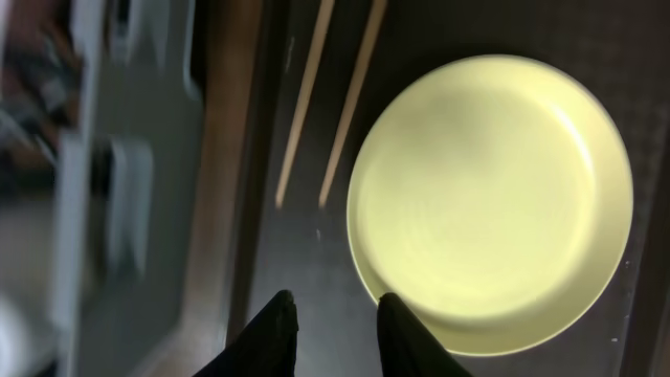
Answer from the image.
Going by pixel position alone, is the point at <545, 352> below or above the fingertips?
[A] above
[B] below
B
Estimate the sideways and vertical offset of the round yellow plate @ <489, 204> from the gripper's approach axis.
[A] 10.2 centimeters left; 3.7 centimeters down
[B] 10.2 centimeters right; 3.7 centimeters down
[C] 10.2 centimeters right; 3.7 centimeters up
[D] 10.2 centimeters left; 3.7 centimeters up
B
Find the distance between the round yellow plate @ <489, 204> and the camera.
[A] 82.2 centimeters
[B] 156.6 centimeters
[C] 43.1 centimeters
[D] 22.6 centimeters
D
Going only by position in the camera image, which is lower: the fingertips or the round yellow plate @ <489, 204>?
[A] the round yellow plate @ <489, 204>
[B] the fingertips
B
